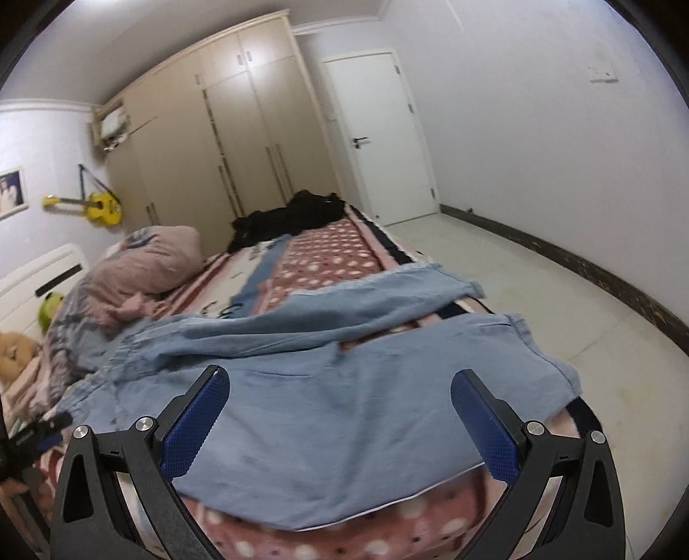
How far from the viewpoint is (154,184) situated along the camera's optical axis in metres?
1.862

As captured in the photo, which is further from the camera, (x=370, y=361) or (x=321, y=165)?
(x=321, y=165)

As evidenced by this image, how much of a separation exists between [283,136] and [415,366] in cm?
218.8

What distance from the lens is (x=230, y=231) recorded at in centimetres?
215.4

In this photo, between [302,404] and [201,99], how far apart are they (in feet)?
8.293

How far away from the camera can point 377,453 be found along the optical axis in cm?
18.2

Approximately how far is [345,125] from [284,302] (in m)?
2.636

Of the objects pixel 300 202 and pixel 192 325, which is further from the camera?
pixel 300 202

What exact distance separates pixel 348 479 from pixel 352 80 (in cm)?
310.5

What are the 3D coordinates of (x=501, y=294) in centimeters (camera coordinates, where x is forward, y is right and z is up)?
(117.5, 83.5, -1.0)

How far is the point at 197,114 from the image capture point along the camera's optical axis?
1.667 m

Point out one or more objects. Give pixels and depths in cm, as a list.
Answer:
- pants [345, 388]: 25.4 cm

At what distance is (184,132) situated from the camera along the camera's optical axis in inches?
67.43

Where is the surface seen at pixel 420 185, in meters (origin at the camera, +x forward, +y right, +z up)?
(2.717, 0.927, 1.218)

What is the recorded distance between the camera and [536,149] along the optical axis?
3.456ft

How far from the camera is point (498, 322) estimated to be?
0.253m

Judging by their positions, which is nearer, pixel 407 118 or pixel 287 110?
pixel 287 110

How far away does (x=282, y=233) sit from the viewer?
1.213 meters
